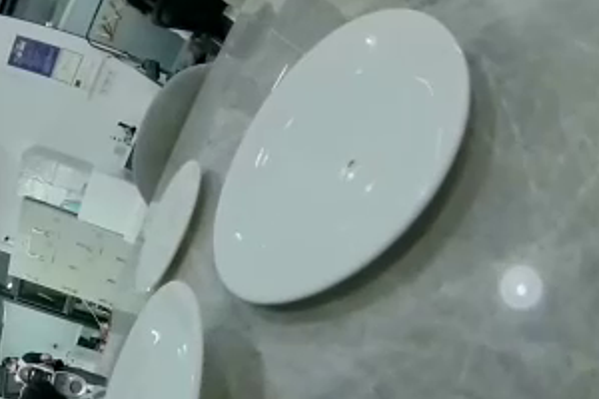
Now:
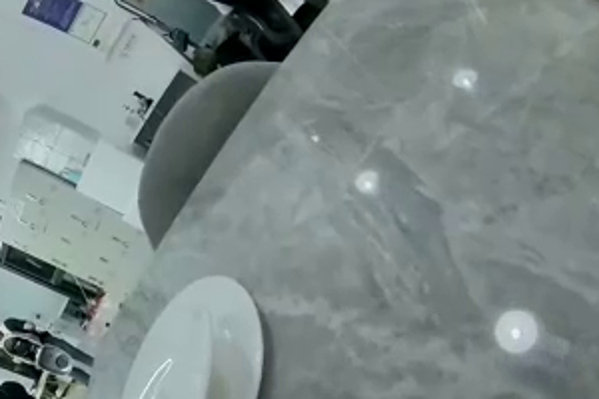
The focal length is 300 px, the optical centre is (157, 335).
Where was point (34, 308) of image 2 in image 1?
[50, 339]
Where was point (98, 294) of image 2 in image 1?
[109, 316]
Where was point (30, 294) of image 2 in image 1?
[45, 326]
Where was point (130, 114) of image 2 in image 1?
[118, 143]
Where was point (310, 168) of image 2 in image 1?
[221, 104]
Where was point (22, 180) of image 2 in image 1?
[27, 216]
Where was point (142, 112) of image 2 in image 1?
[128, 140]
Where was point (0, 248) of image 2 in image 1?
[12, 284]
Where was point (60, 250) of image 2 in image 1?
[69, 277]
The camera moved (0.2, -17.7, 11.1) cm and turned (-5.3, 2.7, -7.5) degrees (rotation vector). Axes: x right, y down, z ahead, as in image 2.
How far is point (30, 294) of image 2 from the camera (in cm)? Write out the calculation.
In image 1: (45, 326)
Lens distortion: small
Without the rotation = (45, 326) rotated by (5.3, -2.7, 7.5) degrees = (32, 282)
Parallax in y = 282 − 294 = -12 px
Pixels from centre = 282 − 335 = -53 px
Depth = (focal length × move down − pixels from centre × move ahead) ÷ parallax = (300 × (-17.7) − (-53) × 11.1) ÷ (-12) = (-5310 − (-588.3)) ÷ (-12) = -4721.7 ÷ (-12) = 393.5 cm
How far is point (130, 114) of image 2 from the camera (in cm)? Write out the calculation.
In image 1: (118, 143)
Lens distortion: too large to triangulate
Estimated depth ≈ 225.9 cm
